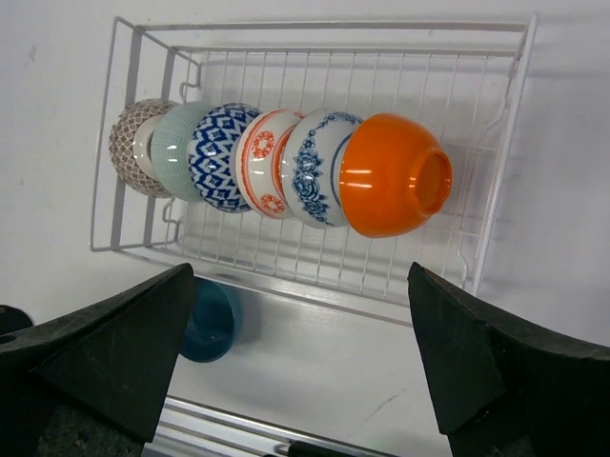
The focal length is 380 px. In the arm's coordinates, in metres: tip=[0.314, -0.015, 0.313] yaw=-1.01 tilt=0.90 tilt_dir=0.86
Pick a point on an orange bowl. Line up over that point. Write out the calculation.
Orange bowl: pixel (395, 175)
Going straight down, the gripper lands at: (388, 240)
Gap right in the image ≈ 0.012 m
Gap up in the image ≈ 0.055 m
Image right, in the arm's axes = (cos(yaw), sin(yaw)) = (cos(-1.01), sin(-1.01)) = (0.532, -0.847)
Image up, in the arm's axes = (-sin(yaw), cos(yaw)) = (0.847, 0.532)
Move = gap right · image right + gap up · image up = 0.012 · (0.532, -0.847) + 0.055 · (0.847, 0.532) = (0.053, 0.019) m
New position = tip + move = (0.314, -0.015) + (0.053, 0.019) = (0.367, 0.004) m
Length of the move = √(0.053² + 0.019²) = 0.056 m
Already lined up (within 0.02 m)? 0.056 ≥ 0.02, so no
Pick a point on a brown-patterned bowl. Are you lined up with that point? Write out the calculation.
Brown-patterned bowl: pixel (130, 145)
Going straight down, the gripper lands at: (388, 240)
Gap right in the image ≈ -0.262 m
Gap up in the image ≈ 0.097 m
Image right, in the arm's axes = (cos(yaw), sin(yaw)) = (cos(-1.01), sin(-1.01)) = (0.532, -0.847)
Image up, in the arm's axes = (-sin(yaw), cos(yaw)) = (0.847, 0.532)
Move = gap right · image right + gap up · image up = -0.262 · (0.532, -0.847) + 0.097 · (0.847, 0.532) = (-0.057, 0.274) m
New position = tip + move = (0.314, -0.015) + (-0.057, 0.274) = (0.257, 0.259) m
Length of the move = √((-0.057)² + 0.274²) = 0.280 m
Lined up (within 0.02 m)? 0.280 ≥ 0.02, so no
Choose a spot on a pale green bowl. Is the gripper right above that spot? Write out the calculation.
Pale green bowl: pixel (172, 133)
Going straight down, the gripper lands at: (388, 240)
Gap right in the image ≈ -0.208 m
Gap up in the image ≈ 0.106 m
Image right, in the arm's axes = (cos(yaw), sin(yaw)) = (cos(-1.01), sin(-1.01)) = (0.532, -0.847)
Image up, in the arm's axes = (-sin(yaw), cos(yaw)) = (0.847, 0.532)
Move = gap right · image right + gap up · image up = -0.208 · (0.532, -0.847) + 0.106 · (0.847, 0.532) = (-0.021, 0.233) m
New position = tip + move = (0.314, -0.015) + (-0.021, 0.233) = (0.293, 0.218) m
Length of the move = √((-0.021)² + 0.233²) = 0.234 m
Lined up (within 0.02 m)? 0.234 ≥ 0.02, so no
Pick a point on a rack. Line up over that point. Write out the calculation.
Rack: pixel (450, 75)
Going straight down, the gripper lands at: (388, 240)
Gap right in the image ≈ 0.052 m
Gap up in the image ≈ 0.176 m
Image right, in the arm's axes = (cos(yaw), sin(yaw)) = (cos(-1.01), sin(-1.01)) = (0.532, -0.847)
Image up, in the arm's axes = (-sin(yaw), cos(yaw)) = (0.847, 0.532)
Move = gap right · image right + gap up · image up = 0.052 · (0.532, -0.847) + 0.176 · (0.847, 0.532) = (0.177, 0.050) m
New position = tip + move = (0.314, -0.015) + (0.177, 0.050) = (0.491, 0.035) m
Length of the move = √(0.177² + 0.050²) = 0.184 m
Already lined up (within 0.02 m)? 0.184 ≥ 0.02, so no
